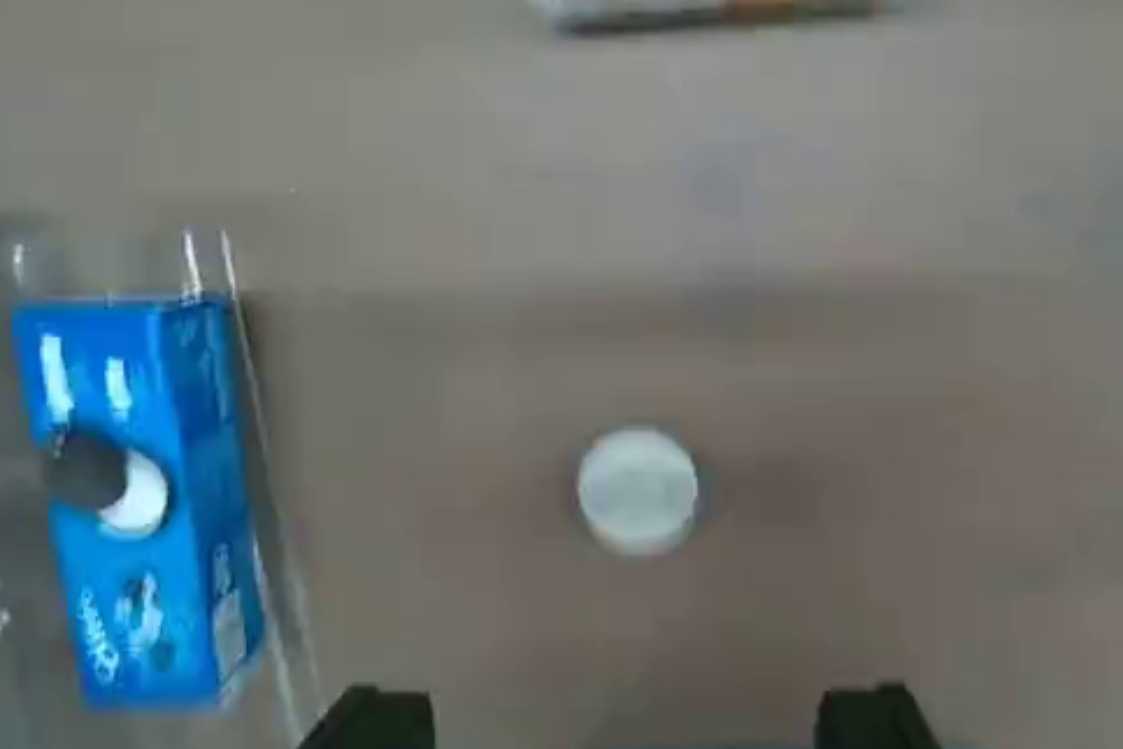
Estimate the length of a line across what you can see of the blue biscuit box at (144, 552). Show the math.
Actual span ≈ 17.9 cm
Edges: (120, 301), (159, 704)
Span in pixels = √((159 - 120)² + (704 - 301)²) = 405 px
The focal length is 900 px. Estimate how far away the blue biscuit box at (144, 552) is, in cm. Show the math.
Depth = focal length · actual span / span in pixels = 900 · 17.9 / 405 = 39.8 cm
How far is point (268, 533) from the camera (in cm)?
46.4
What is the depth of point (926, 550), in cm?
47.1
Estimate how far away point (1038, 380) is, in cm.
44.8
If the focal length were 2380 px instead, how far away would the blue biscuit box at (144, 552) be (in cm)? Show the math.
Depth = focal length · actual span / span in pixels = 2380 · 17.9 / 405 = 105.2 cm
